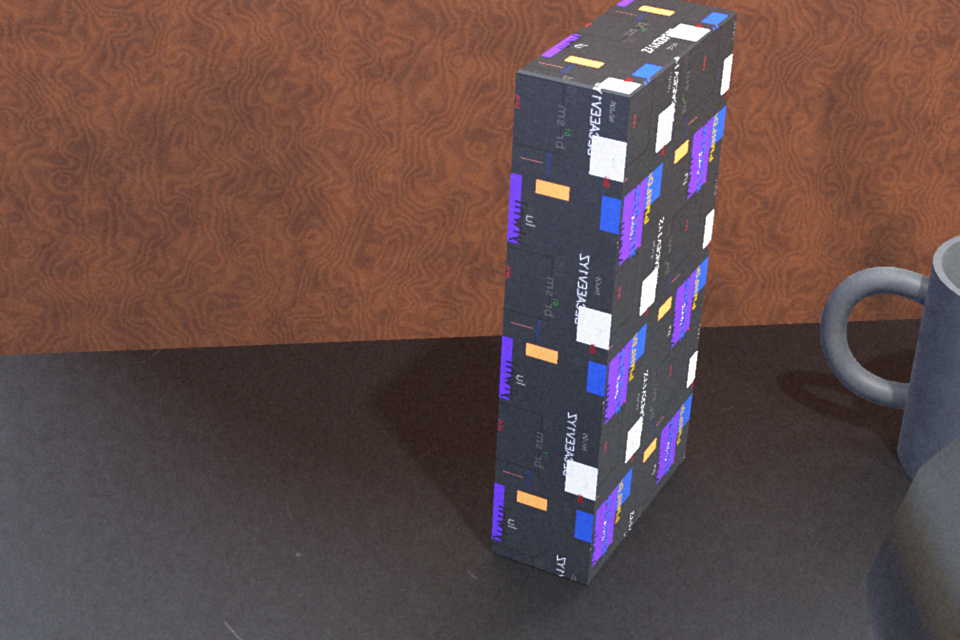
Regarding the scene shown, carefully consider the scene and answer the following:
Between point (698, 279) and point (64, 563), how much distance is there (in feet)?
0.778

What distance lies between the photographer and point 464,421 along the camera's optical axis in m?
0.649

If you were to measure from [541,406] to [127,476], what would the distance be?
0.543 ft

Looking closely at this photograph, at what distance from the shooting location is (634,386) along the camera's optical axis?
0.552m

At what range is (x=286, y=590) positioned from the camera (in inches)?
21.82

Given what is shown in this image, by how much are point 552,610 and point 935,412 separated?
0.164 m

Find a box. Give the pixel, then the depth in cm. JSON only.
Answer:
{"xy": [605, 276], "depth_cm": 50.7}

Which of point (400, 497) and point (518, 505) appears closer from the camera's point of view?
point (518, 505)

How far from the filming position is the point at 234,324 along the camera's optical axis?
79.7 cm

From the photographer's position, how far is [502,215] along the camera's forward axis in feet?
2.591

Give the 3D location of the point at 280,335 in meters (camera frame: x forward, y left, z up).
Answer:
(0.803, 0.096, -0.007)

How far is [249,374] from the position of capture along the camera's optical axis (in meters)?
0.674

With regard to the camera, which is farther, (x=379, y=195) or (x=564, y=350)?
(x=379, y=195)

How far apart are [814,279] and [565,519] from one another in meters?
0.323

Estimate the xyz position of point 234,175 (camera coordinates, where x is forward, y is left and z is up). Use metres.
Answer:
(0.760, 0.111, 0.065)

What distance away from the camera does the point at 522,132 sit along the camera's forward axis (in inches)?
19.65

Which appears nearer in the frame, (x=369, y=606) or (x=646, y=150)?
(x=646, y=150)

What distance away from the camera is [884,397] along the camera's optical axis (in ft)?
2.095
